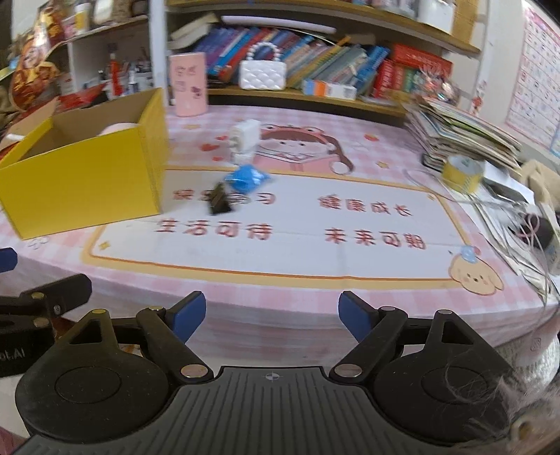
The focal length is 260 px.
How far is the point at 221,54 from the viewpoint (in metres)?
0.63

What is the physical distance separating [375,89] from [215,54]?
19.30 inches

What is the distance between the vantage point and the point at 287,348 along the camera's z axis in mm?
248

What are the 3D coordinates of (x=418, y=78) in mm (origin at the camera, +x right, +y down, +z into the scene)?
(436, -455, 579)

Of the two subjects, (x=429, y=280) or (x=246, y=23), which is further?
(x=246, y=23)

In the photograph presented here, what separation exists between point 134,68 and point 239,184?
0.82 meters

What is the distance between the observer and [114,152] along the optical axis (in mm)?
233

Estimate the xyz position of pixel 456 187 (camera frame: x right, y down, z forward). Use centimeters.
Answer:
(35.7, -8.6, 40.6)

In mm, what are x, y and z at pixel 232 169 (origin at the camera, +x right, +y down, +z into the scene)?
(-59, -98, 395)

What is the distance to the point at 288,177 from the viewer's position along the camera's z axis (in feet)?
1.27

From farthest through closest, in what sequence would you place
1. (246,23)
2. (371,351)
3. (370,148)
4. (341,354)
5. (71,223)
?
(246,23) > (370,148) > (71,223) > (341,354) > (371,351)

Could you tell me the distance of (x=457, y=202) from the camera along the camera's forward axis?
38.0 cm

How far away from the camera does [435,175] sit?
445 millimetres

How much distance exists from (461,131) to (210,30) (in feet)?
2.34

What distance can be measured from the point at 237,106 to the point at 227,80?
0.379 ft

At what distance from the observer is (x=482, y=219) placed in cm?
34.7

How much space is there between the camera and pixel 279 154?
17.39 inches

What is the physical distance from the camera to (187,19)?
57.0cm

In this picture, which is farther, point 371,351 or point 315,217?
point 315,217

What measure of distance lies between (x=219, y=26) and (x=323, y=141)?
0.50 meters

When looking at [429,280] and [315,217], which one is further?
[315,217]

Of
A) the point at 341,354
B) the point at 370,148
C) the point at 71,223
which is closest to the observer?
the point at 341,354

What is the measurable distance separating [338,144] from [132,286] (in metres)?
0.45
